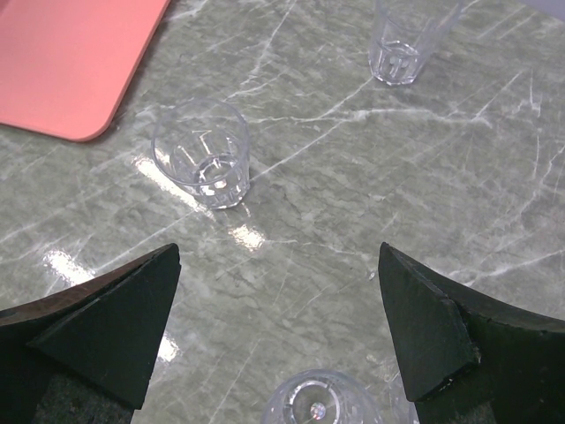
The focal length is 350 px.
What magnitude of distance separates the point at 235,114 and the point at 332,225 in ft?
0.517

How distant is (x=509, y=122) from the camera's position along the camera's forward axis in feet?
1.309

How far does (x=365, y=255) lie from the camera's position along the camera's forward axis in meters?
0.352

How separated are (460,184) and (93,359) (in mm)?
379

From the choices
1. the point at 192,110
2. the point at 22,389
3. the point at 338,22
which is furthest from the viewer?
the point at 338,22

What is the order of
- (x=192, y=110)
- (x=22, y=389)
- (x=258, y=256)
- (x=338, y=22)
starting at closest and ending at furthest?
(x=22, y=389) → (x=258, y=256) → (x=192, y=110) → (x=338, y=22)

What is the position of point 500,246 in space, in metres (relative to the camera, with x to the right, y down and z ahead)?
(0.217, 0.037, 0.354)

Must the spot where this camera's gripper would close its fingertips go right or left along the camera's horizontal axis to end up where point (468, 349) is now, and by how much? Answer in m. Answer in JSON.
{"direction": "right", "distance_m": 0.044}

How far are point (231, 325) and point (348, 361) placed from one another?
115 millimetres

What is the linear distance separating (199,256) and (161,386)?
0.123 m

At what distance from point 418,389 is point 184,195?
319mm

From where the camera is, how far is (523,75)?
1.376 ft

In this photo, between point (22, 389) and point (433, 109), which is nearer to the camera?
point (22, 389)

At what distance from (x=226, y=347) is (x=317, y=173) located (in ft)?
0.655

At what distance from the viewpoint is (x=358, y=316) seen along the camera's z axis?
334mm

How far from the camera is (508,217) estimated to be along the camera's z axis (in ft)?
1.192

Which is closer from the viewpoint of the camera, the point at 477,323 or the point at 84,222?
the point at 477,323

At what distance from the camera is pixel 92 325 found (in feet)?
0.279

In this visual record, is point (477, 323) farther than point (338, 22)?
No

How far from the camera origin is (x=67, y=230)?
36.4cm

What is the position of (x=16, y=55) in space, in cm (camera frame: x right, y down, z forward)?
(-34.5, -19.6, 43.4)

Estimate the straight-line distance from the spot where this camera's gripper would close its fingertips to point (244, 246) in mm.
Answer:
212

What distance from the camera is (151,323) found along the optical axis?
120 millimetres

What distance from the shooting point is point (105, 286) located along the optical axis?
9.6cm

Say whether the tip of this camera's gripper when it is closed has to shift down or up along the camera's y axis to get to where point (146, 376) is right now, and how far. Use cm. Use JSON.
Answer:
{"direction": "down", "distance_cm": 3.8}

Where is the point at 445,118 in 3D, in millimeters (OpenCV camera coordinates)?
(181, -106, 401)

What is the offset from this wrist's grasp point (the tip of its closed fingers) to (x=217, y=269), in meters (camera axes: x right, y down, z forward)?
(-0.067, 0.041, 0.200)
